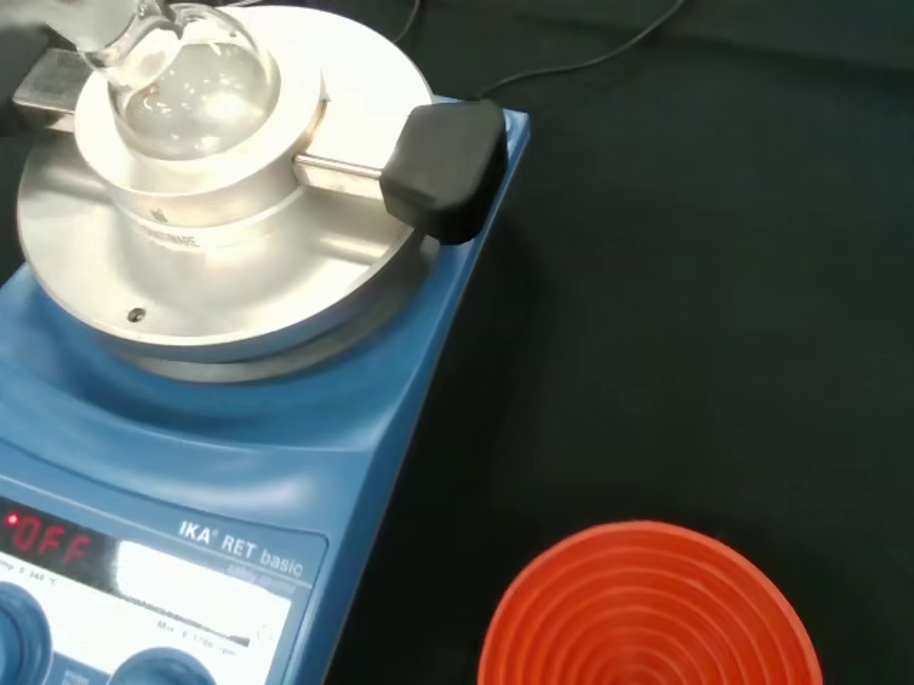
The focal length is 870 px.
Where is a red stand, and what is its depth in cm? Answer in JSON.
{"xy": [650, 605], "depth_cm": 28.1}
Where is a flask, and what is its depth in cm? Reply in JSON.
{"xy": [184, 73], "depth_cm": 26.3}
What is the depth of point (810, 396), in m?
0.335
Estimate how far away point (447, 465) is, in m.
0.340
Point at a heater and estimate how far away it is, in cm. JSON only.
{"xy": [213, 428], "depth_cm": 29.3}
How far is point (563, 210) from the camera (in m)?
0.395
